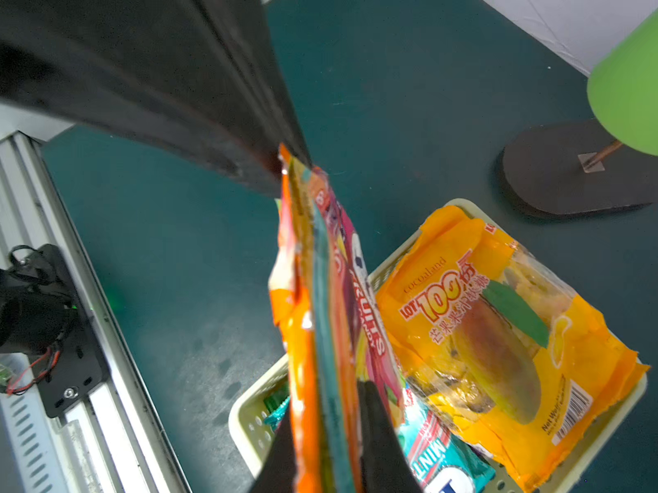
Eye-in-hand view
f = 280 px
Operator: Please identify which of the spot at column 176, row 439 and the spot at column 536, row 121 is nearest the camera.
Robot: the spot at column 176, row 439
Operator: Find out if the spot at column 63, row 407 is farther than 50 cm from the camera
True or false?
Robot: false
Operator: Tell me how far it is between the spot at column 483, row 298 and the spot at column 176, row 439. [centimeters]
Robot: approx. 34.5 cm
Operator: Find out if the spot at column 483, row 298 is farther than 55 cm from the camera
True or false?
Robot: false
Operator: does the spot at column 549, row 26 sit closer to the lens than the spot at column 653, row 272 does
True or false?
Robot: false
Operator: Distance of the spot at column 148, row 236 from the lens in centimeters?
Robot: approx. 38.6 cm
